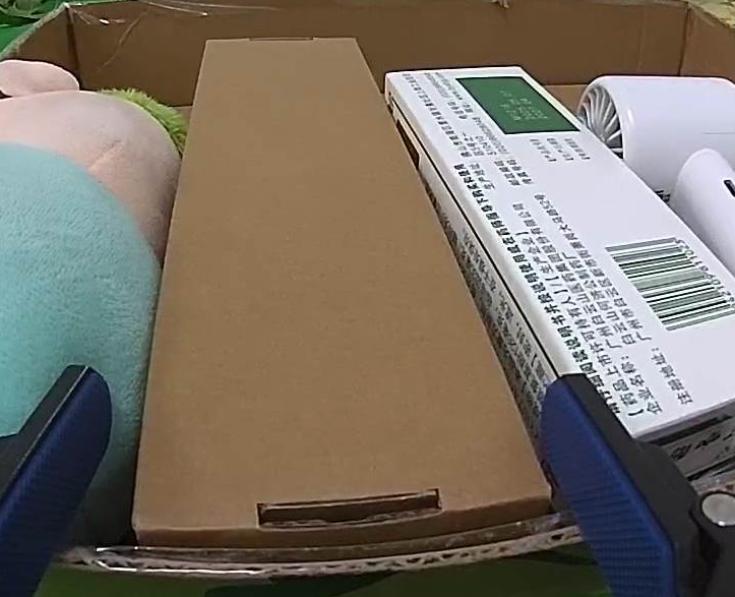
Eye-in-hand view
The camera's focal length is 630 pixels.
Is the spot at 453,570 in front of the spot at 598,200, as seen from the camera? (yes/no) Yes
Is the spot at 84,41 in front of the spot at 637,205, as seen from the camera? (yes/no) No
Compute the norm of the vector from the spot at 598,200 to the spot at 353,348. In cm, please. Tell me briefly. ~8.3 centimetres
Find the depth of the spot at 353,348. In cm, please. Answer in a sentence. The spot at 353,348 sits about 14.0 centimetres away.
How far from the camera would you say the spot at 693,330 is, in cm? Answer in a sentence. It's 12.7 centimetres away.
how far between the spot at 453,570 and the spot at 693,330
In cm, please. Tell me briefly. Looks like 7.4 centimetres.
